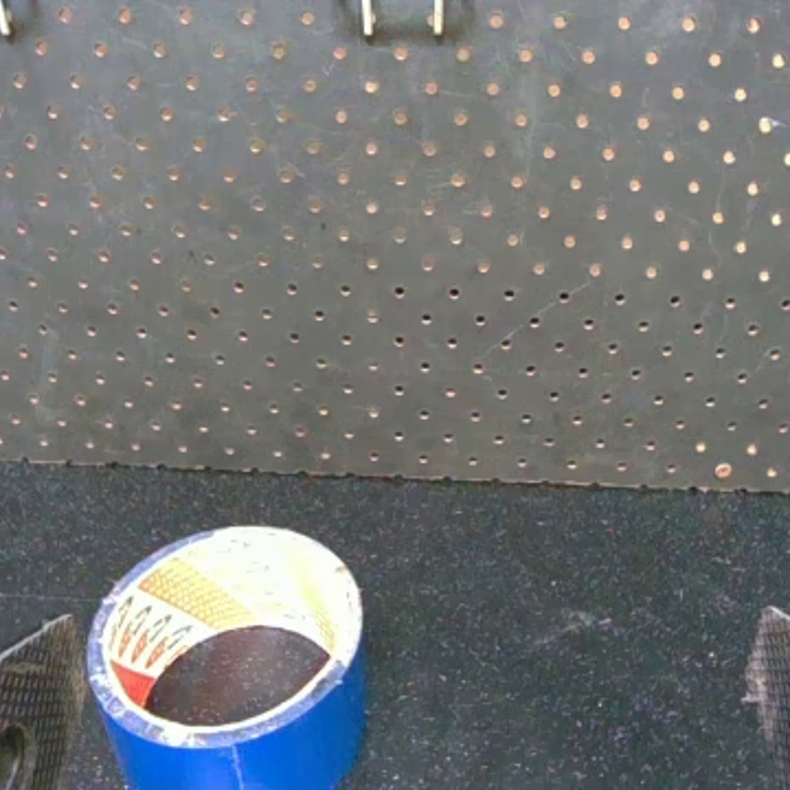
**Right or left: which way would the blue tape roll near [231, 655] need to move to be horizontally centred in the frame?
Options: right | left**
right

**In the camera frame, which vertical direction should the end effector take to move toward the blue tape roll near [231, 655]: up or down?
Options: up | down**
down

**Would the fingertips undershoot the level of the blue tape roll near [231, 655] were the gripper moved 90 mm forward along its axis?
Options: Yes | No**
Yes

